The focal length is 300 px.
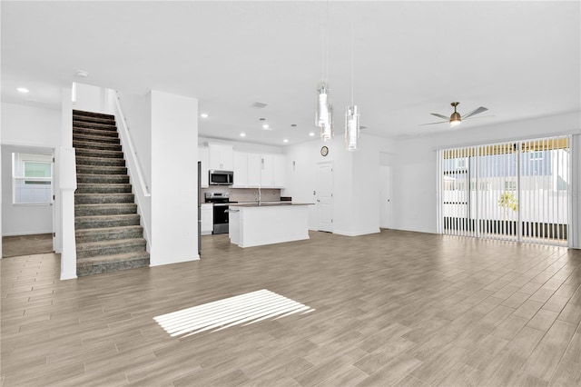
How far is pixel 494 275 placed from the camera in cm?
420

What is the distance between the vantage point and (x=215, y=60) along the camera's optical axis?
3.81m

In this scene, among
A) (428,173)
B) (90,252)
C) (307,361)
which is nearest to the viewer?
(307,361)

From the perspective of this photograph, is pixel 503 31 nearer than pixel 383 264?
Yes

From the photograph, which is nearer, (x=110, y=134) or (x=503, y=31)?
(x=503, y=31)

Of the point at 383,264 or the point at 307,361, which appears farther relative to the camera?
the point at 383,264

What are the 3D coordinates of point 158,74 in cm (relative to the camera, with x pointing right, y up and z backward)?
(-184, 167, -420)

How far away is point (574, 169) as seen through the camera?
6.19 meters

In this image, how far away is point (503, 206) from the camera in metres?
7.18

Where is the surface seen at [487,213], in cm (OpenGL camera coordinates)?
(487, -51, -746)

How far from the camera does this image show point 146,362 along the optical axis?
2.09 metres

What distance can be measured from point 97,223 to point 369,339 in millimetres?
4873

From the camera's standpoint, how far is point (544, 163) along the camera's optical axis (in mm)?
6633

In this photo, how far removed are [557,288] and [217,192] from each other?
783cm

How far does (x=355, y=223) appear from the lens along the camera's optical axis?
8.28m

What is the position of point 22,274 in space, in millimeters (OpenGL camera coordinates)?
(-3843, -1164, -4316)

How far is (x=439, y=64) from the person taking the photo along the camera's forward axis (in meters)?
3.87

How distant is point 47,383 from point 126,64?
3.56 meters

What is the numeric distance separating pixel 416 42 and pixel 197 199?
412 cm

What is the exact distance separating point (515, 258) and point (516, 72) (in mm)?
3122

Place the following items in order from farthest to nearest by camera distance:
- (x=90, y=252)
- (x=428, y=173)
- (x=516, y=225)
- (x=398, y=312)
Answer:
1. (x=428, y=173)
2. (x=516, y=225)
3. (x=90, y=252)
4. (x=398, y=312)

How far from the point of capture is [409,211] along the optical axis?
9.13 m

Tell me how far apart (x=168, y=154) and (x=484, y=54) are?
15.4ft
